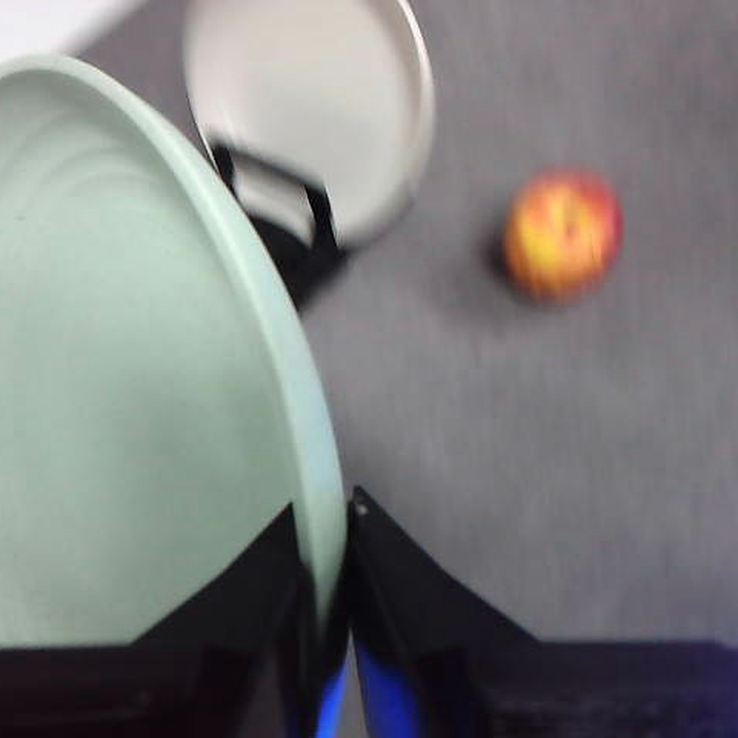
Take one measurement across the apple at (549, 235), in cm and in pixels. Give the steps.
Real span ≈ 6.7 cm
Endpoints: (505, 235), (620, 235)
Span in pixels = 620 − 505 = 115 px
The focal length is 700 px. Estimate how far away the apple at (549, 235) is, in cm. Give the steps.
Depth = focal length × real span / span in pixels = 700 × 6.7 / 115 = 40.8 cm
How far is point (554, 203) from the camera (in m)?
0.42
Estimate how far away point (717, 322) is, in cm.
43.5
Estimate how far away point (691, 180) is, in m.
0.49
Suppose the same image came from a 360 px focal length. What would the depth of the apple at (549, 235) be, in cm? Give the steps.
Depth = focal length × real span / span in pixels = 360 × 6.7 / 115 = 21.0 cm
